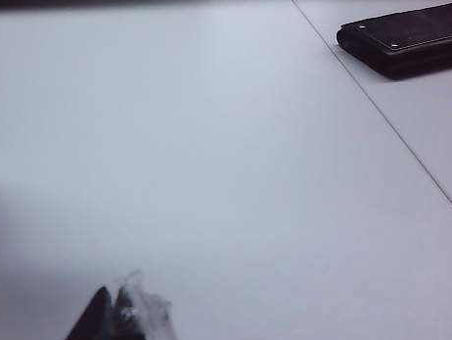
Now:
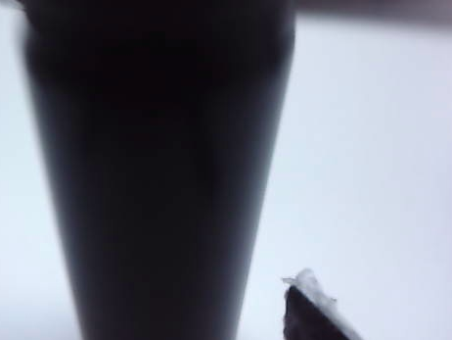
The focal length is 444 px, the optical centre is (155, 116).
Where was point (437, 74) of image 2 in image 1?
[159, 29]
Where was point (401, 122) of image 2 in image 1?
[126, 58]
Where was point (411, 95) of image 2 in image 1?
[138, 43]
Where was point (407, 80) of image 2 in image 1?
[138, 35]
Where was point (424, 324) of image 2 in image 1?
[107, 149]
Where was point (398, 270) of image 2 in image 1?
[99, 129]
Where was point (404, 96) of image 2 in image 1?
[133, 44]
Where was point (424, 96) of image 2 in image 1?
[146, 42]
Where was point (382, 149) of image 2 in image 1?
[109, 74]
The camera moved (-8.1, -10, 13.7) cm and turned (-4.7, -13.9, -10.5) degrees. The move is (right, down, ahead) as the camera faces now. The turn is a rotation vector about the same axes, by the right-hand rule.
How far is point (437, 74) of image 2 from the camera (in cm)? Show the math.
Same point in image 1: (159, 29)
Lens distortion: small
Without the rotation = (159, 29) rotated by (4.7, 13.9, 10.5) degrees = (290, -1)
Disparity in x = 290 - 437 = -147 px
Pixels from centre = 290 - 155 = 135 px
Depth = (focal length * move right - pixels from centre * move ahead) / disparity = (444 * (-8.1) - 135 * 13.7) / (-147) = (-3596.4 - 1849.5) / (-147) = -5445.9 / (-147) = 37.0 cm
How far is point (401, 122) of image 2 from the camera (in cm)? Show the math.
Same point in image 1: (126, 58)
Lens distortion: small
Without the rotation = (126, 58) rotated by (4.7, 13.9, 10.5) degrees = (249, 25)
Disparity in x = 249 - 401 = -152 px
Pixels from centre = 249 - 155 = 94 px
Depth = (focal length * move right - pixels from centre * move ahead) / disparity = (444 * (-8.1) - 94 * 13.7) / (-152) = (-3596.4 - 1287.8) / (-152) = -4884.2 / (-152) = 32.1 cm
